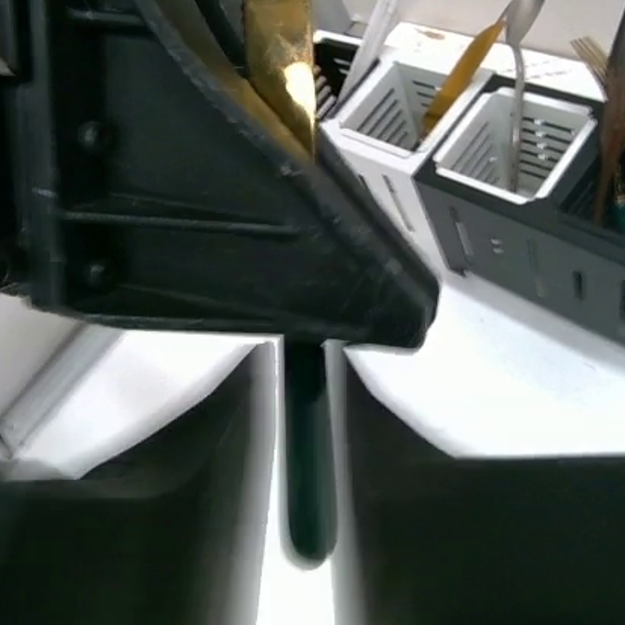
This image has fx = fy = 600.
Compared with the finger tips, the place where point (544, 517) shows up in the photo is lower.
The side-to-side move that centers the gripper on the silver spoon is 13.7 cm to the right.
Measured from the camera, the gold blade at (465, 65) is 42.2 cm away.
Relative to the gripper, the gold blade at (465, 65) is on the right.
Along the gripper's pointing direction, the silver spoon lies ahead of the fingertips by 29.5 cm.
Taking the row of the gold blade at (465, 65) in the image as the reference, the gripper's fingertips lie below it.
